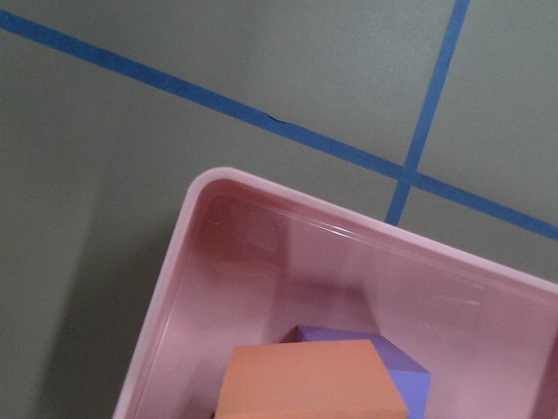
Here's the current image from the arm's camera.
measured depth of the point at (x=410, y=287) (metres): 0.28
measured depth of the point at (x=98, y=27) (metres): 0.23
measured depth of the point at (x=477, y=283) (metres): 0.29
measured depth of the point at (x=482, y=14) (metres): 0.28
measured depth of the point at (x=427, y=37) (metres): 0.27
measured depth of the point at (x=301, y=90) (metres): 0.26
